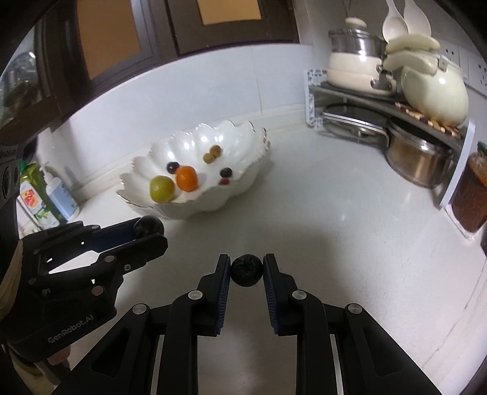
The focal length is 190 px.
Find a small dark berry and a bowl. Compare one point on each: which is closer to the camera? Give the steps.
Small dark berry: at (247, 270), depth ≈ 11.4 cm
Bowl: at (231, 136), depth ≈ 38.6 cm
Comparison: 11.4 < 38.6
Closer to the camera: small dark berry
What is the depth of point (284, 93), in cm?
43.8
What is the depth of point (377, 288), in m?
0.157
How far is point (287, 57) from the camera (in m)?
0.367
